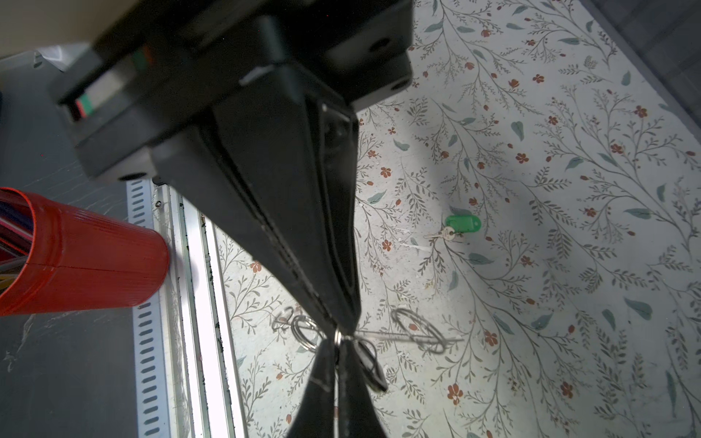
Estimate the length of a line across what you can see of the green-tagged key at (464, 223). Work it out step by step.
Real size ≈ 4.9 cm
Edge pixels: (445, 224), (481, 223)
Size in pixels = sqrt((481 - 445)^2 + (224 - 223)^2) = 36 px
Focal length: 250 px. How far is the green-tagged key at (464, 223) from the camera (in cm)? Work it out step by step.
Depth = focal length * real size / size in pixels = 250 * 4.9 / 36 = 34.0 cm
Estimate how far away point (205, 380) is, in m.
0.316
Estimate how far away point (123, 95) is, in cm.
6.1
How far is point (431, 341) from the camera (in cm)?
30.7
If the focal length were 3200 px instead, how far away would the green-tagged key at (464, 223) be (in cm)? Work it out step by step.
Depth = focal length * real size / size in pixels = 3200 * 4.9 / 36 = 435.6 cm
